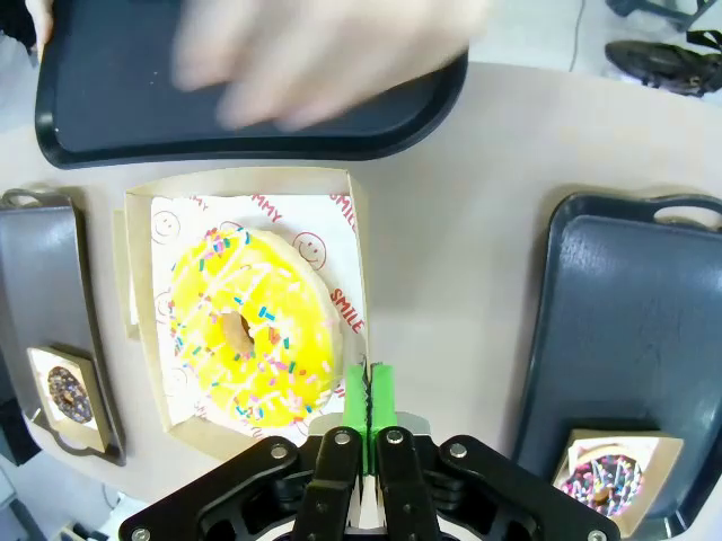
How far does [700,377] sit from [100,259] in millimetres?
674

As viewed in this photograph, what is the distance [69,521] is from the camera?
88.46 inches

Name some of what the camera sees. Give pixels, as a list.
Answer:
- box (236, 179)
- yellow donut (282, 327)

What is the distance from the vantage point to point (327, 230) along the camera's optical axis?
0.521 ft

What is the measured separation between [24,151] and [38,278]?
0.185 meters

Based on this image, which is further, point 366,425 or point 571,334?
point 571,334

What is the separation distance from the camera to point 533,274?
1.069 feet

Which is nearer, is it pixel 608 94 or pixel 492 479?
pixel 492 479

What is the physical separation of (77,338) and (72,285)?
77mm

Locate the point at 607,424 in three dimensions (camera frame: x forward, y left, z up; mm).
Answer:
(338, -243, -141)

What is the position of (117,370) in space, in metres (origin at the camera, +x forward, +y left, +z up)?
(0.459, 0.317, -0.115)

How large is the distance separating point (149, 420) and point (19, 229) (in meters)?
0.341

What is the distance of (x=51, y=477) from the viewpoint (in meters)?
2.117

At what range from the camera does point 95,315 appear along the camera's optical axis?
1.451 ft

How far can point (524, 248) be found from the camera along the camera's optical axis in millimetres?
322

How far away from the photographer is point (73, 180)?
15.84 inches

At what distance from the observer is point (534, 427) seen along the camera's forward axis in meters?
0.354

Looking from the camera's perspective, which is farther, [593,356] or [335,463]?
[593,356]
